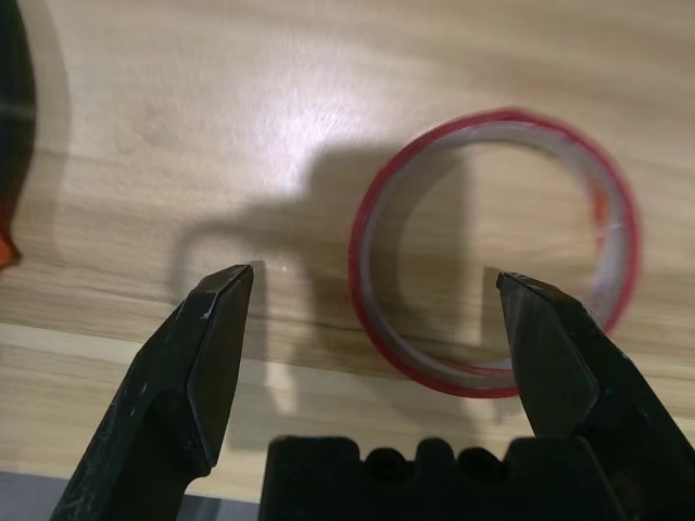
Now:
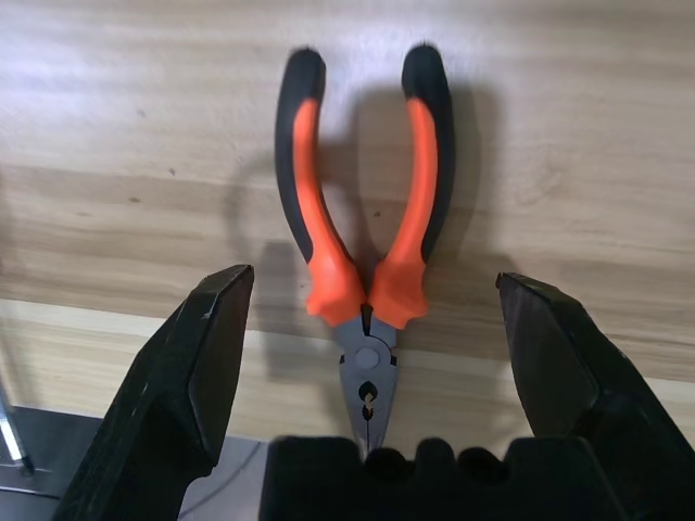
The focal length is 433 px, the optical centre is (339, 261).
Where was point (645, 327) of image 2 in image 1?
[263, 307]
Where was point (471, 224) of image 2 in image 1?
[71, 181]
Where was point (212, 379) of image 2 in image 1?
on the gripper
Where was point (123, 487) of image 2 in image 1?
on the gripper
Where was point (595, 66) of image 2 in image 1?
[188, 25]
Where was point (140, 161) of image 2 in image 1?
out of view
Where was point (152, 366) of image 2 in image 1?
on the gripper
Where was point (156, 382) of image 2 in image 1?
on the gripper
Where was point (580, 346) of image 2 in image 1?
on the gripper
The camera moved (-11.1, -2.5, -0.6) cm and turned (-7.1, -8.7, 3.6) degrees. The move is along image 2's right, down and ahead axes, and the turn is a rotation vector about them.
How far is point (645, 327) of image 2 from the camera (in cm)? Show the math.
Same point in image 1: (263, 307)
Lens distortion: small
With the camera's turn undone = (263, 307) rotated by (7.1, 8.7, -3.6) degrees = (331, 255)
Disparity in x = 331 - 645 = -314 px
Pixels from centre = 331 - 339 = -8 px
Depth = (focal length × move right - pixels from centre × move ahead) / disparity = (433 × (-11.1) - (-8) × (-0.6)) / (-314) = (-4806.3 - 4.8) / (-314) = -4811.1 / (-314) = 15.3 cm
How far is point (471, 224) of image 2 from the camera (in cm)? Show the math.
Same point in image 1: (71, 181)
Lens distortion: small
With the camera's turn undone = (71, 181) rotated by (7.1, 8.7, -3.6) degrees = (143, 147)
Disparity in x = 143 - 471 = -328 px
Pixels from centre = 143 - 339 = -196 px
Depth = (focal length × move right - pixels from centre × move ahead) / disparity = (433 × (-11.1) - (-196) × (-0.6)) / (-328) = (-4806.3 - 117.6) / (-328) = -4923.9 / (-328) = 15.0 cm
